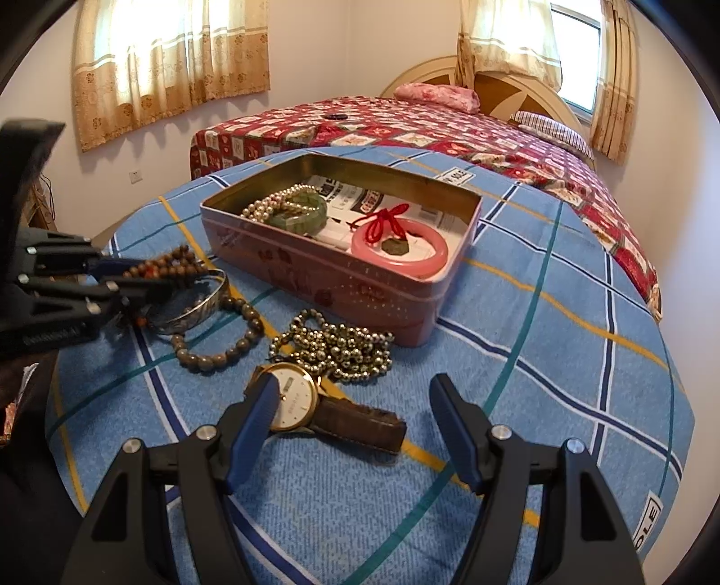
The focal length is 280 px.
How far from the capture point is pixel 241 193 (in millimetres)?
230

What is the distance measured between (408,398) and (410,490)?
4.9 centimetres

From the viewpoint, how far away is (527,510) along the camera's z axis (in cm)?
7.9

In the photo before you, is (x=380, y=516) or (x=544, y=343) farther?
(x=544, y=343)

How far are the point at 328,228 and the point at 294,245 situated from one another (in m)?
0.097

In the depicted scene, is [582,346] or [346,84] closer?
[582,346]

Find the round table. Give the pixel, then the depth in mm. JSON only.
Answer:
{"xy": [563, 360], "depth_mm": 140}

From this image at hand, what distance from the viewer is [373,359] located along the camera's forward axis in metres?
0.143

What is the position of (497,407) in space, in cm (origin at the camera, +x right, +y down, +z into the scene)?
(7.6, 5.2, 12.3)

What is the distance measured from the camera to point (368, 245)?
222 mm

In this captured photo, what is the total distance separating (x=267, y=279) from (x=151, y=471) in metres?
0.154

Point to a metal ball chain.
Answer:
(338, 342)

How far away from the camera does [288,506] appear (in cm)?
9.0

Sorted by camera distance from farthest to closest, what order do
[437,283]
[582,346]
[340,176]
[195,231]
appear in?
[340,176], [195,231], [582,346], [437,283]

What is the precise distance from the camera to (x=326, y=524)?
0.085 metres

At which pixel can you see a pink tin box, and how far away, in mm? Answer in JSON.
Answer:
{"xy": [342, 288], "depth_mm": 155}

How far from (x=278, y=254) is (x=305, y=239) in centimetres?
2.9

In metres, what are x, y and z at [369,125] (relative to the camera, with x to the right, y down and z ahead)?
(0.048, -0.478, 0.613)

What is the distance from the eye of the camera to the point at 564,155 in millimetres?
937

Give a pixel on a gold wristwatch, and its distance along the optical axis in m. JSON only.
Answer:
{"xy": [293, 396], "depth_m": 0.125}

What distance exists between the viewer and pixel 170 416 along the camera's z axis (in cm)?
11.3
